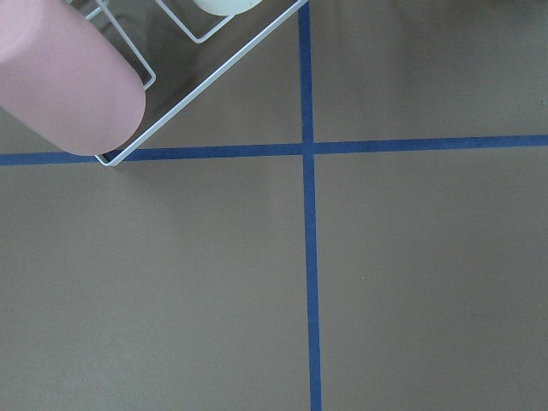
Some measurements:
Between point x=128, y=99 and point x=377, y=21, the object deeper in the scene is point x=377, y=21.
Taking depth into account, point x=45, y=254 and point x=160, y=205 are 10.9 centimetres apart.
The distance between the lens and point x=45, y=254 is 34.6 centimetres.
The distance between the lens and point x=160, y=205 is 34.5 centimetres.
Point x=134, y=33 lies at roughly 33.6 centimetres from the camera.
